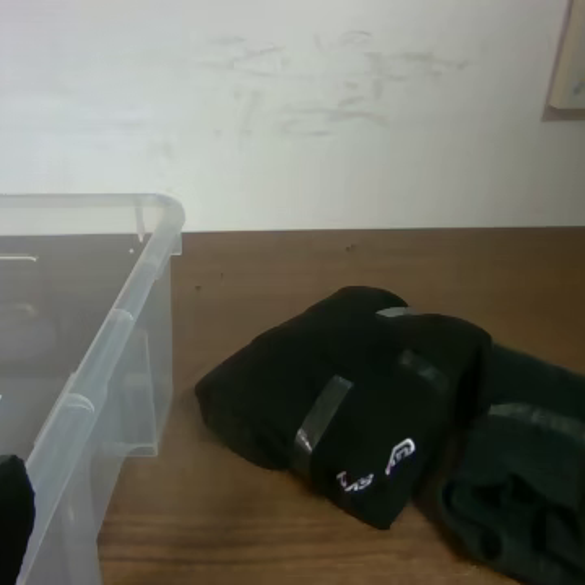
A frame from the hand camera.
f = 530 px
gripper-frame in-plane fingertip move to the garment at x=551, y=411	16cm right, 12cm down
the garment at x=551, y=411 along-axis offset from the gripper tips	18cm
